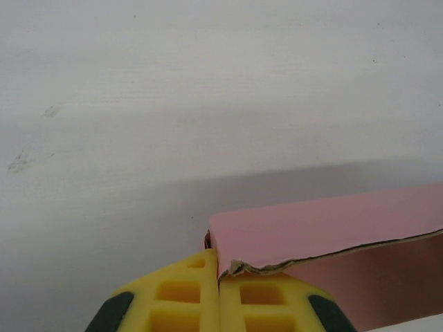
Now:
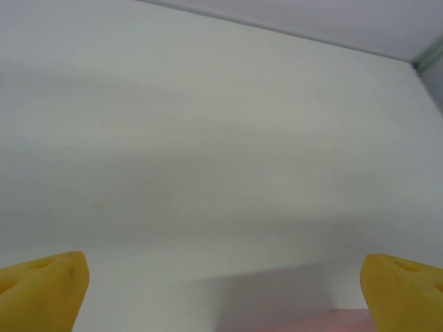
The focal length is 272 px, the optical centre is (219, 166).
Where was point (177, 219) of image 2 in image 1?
[153, 121]
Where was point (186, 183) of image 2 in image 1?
[166, 81]
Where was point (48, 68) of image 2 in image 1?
out of view
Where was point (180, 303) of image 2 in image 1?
[156, 218]
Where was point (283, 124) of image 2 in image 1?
[297, 12]
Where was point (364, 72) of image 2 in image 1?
out of view
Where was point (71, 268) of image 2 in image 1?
on the gripper
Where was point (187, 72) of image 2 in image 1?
out of view
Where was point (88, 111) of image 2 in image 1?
[44, 15]
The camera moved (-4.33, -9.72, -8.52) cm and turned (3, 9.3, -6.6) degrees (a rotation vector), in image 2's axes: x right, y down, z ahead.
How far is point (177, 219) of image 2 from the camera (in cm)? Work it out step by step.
Match in image 1: (153, 121)
Lens distortion: small
Without the rotation = (153, 121) rotated by (-3, -9.3, 6.6) degrees = (110, 123)
Disparity in y = 123 - 219 = -96 px
Pixels from centre = 123 - 166 = -43 px
Depth = (focal length * move down - pixels from centre * move ahead) / disparity = (272 * (-9.72) - (-43) * (-8.52)) / (-96) = (-2643.84 - 366.36) / (-96) = -3010.2 / (-96) = 31.4 cm
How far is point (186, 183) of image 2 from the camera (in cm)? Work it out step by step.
Match in image 1: (166, 81)
Lens distortion: small
Without the rotation = (166, 81) rotated by (-3, -9.3, 6.6) degrees = (129, 85)
Disparity in y = 85 - 183 = -98 px
Pixels from centre = 85 - 166 = -81 px
Depth = (focal length * move down - pixels from centre * move ahead) / disparity = (272 * (-9.72) - (-81) * (-8.52)) / (-98) = (-2643.84 - 690.12) / (-98) = -3333.96 / (-98) = 34.0 cm
